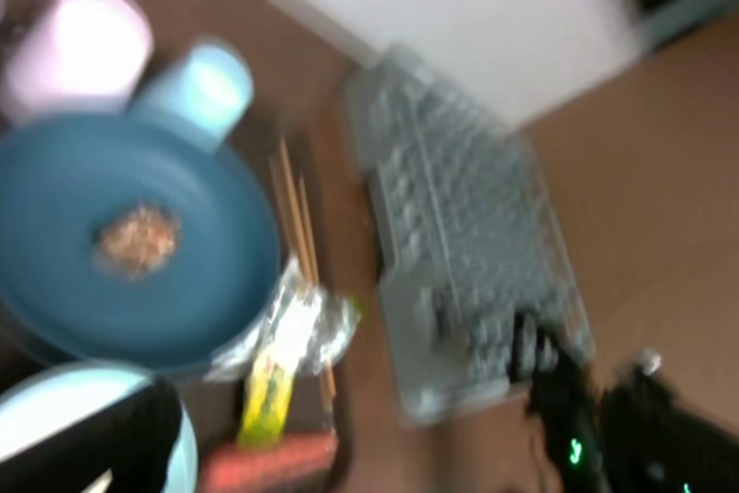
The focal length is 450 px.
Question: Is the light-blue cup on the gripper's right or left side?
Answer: Should be left.

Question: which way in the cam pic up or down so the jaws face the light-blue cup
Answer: Needs to go up.

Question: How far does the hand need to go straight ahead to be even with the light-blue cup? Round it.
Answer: 30 cm or so.

